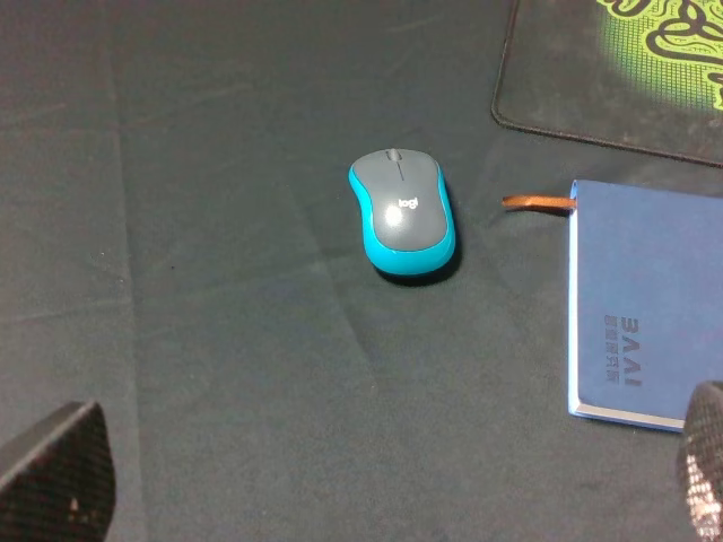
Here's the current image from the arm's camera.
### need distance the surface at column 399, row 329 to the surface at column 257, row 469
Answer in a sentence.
The distance of the surface at column 399, row 329 from the surface at column 257, row 469 is about 0.110 metres.

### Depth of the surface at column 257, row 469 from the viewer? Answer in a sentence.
The estimated depth of the surface at column 257, row 469 from the camera is 0.348 metres.

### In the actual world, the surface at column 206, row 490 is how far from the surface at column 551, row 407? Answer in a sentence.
distance from the surface at column 206, row 490 to the surface at column 551, row 407 is roughly 0.185 metres

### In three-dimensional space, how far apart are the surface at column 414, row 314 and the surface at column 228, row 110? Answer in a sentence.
The distance from the surface at column 414, row 314 to the surface at column 228, row 110 is 0.204 metres.

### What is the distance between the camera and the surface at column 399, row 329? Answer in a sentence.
Measured from the camera, the surface at column 399, row 329 is 0.394 metres away.

